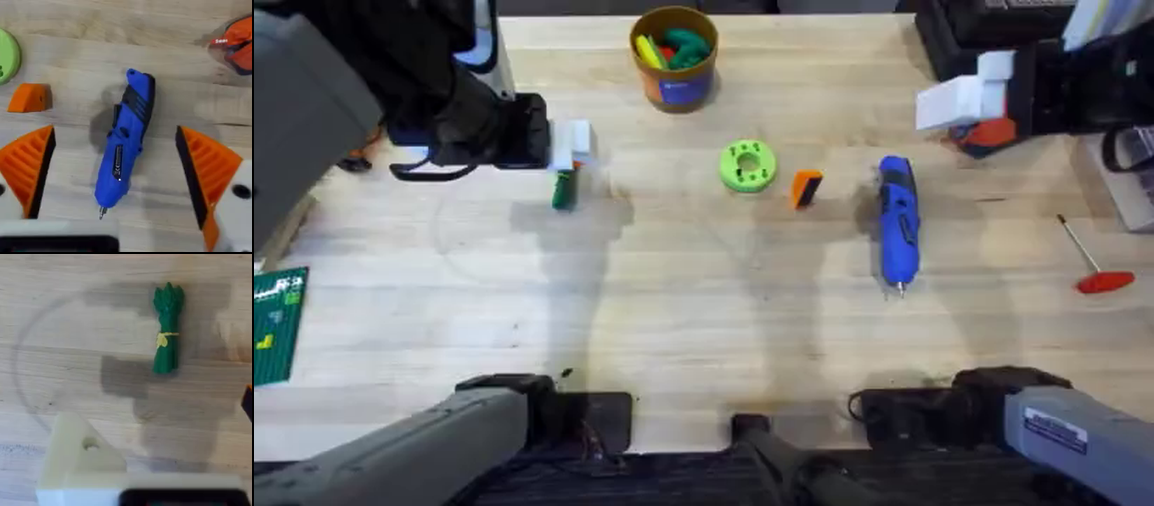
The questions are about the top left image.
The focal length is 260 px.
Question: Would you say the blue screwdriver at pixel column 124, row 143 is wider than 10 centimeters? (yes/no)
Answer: no

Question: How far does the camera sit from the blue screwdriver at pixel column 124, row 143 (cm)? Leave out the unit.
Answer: 35.7

